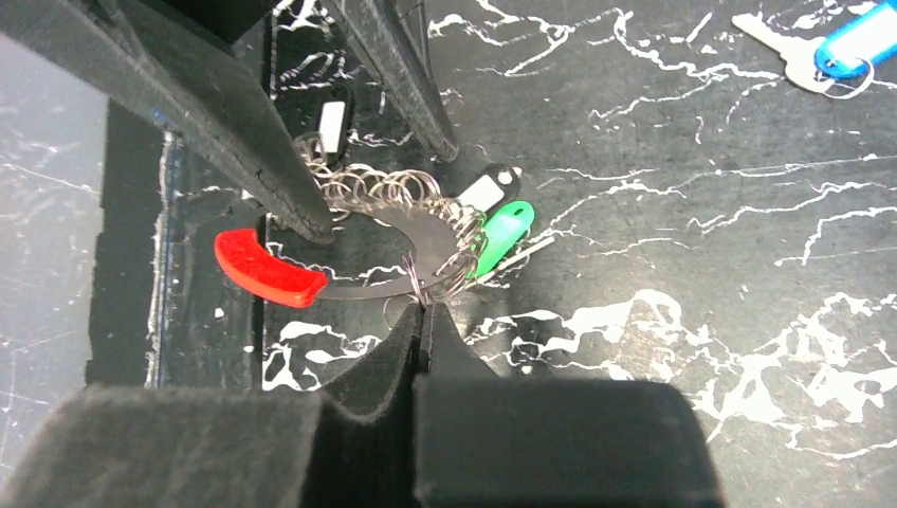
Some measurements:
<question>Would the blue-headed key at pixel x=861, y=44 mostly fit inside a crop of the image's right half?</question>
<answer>yes</answer>
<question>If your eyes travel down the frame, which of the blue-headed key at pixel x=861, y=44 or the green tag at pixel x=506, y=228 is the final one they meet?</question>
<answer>the green tag</answer>
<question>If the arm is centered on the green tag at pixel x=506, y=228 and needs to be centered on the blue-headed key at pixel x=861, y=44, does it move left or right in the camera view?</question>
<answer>right</answer>
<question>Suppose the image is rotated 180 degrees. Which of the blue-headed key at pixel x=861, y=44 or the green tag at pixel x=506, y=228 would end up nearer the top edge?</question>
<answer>the green tag</answer>
